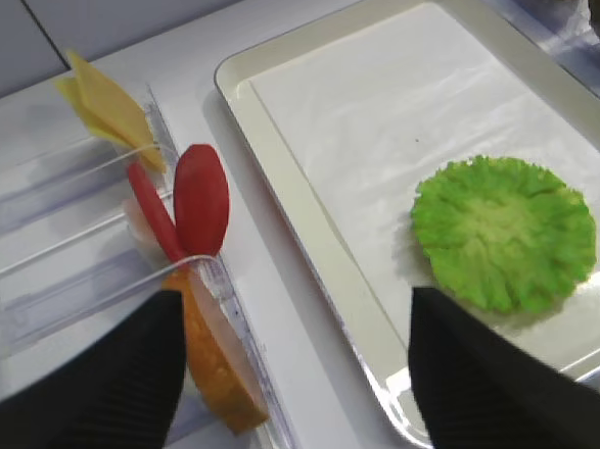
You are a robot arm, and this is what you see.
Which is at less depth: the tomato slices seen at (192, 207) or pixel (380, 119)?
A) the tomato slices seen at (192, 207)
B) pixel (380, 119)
A
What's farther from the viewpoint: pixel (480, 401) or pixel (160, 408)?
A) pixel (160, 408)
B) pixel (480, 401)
A
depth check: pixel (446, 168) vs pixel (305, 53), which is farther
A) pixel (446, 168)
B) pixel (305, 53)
B
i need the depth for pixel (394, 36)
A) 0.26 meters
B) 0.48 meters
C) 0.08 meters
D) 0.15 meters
B
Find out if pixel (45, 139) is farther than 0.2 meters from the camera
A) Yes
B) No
A
